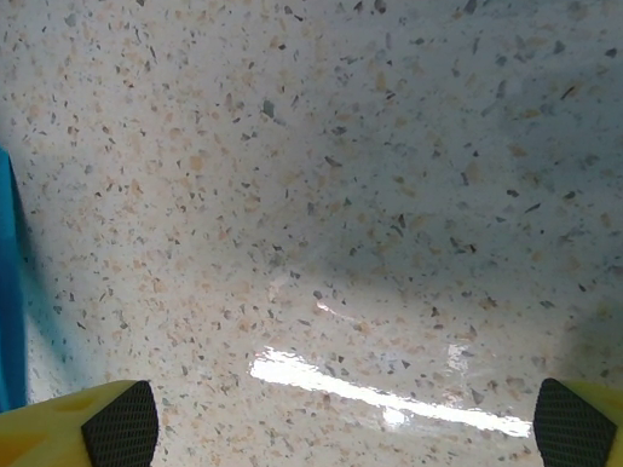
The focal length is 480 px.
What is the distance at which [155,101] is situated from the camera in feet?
0.433

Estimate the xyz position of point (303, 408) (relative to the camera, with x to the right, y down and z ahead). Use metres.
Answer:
(-0.002, 0.047, 0.129)

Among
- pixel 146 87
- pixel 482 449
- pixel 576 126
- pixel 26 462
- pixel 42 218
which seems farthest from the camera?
pixel 42 218

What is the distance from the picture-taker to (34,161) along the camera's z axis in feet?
0.526

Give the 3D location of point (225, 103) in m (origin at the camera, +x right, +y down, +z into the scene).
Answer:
(-0.022, -0.033, 0.122)

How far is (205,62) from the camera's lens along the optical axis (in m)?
0.122

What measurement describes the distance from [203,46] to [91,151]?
0.052 metres

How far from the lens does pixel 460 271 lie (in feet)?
0.335

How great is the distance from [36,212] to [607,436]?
172 mm

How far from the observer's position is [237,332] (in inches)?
5.30

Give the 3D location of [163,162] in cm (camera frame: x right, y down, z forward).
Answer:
(-4.1, -2.0, 13.5)

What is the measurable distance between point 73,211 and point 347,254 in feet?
0.315

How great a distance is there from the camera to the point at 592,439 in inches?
2.82

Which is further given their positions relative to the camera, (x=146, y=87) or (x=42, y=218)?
(x=42, y=218)

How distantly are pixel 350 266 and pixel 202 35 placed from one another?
69 mm

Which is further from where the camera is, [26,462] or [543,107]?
[543,107]

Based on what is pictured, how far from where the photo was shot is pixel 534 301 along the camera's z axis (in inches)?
3.79

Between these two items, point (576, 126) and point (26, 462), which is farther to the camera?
point (576, 126)

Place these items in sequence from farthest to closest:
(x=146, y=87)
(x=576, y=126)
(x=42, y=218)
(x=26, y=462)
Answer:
1. (x=42, y=218)
2. (x=146, y=87)
3. (x=576, y=126)
4. (x=26, y=462)

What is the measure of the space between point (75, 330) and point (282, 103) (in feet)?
0.369

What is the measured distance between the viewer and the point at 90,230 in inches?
6.07

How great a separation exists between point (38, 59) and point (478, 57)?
0.133 meters

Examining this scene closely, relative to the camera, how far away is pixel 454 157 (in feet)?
0.322
